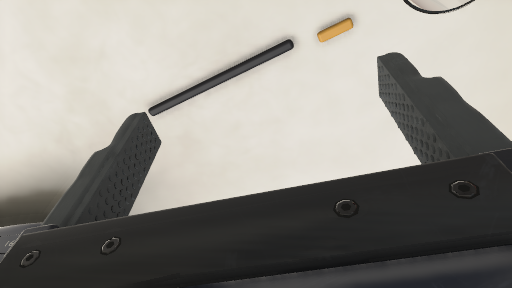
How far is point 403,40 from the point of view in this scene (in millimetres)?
321

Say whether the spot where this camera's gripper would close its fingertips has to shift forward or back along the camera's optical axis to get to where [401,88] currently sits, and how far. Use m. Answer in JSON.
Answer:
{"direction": "back", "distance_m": 0.041}

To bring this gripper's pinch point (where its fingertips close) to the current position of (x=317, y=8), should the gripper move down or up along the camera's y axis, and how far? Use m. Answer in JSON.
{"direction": "up", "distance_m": 0.109}

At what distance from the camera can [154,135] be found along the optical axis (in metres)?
0.16

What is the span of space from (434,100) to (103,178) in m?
0.12

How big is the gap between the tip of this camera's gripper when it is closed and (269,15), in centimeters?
18.7

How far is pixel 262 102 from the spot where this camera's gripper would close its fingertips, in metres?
0.21

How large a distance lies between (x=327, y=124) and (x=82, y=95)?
28.4 centimetres

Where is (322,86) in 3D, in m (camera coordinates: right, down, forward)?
(0.073, -0.063, 0.352)

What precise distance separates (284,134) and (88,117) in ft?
0.77

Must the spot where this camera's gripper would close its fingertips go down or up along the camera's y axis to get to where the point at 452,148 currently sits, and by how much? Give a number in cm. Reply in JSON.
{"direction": "down", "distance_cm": 2.1}

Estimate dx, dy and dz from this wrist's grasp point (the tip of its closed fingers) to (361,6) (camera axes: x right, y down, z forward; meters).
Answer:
(0.099, -0.111, 0.148)

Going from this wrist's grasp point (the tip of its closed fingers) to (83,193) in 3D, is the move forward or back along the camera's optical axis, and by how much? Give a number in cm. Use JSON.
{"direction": "back", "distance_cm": 4.3}

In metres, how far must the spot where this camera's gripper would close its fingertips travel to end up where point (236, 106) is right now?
0.22

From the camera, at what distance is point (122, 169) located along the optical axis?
0.428 feet

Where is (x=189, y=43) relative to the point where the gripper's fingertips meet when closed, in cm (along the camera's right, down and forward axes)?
(-6.9, -8.3, 17.2)

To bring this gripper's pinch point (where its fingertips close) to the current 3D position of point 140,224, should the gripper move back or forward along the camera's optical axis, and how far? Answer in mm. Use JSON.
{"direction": "back", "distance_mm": 82}

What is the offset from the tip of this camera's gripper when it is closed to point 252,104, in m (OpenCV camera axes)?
(-0.005, -0.026, 0.211)

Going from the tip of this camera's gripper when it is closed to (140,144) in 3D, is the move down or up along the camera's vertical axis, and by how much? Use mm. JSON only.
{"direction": "down", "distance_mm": 20}

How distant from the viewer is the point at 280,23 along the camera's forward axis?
314 millimetres
